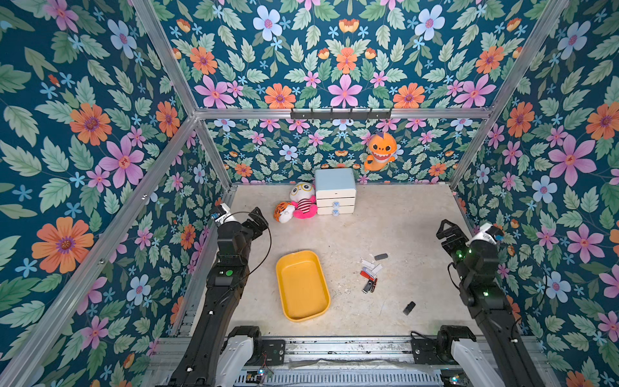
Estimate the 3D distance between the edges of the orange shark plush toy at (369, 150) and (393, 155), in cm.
10.5
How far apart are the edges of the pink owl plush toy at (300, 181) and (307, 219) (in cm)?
18.6
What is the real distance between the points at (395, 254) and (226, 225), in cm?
68.0
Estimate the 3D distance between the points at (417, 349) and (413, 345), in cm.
1.6
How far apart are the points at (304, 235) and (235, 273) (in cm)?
50.0
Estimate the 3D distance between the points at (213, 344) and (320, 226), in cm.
63.5
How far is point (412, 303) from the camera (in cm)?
85.0
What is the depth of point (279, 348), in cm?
76.1
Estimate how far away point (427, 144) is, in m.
1.094
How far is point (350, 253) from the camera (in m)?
0.984
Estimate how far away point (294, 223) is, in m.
1.070
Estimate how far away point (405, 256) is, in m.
0.965
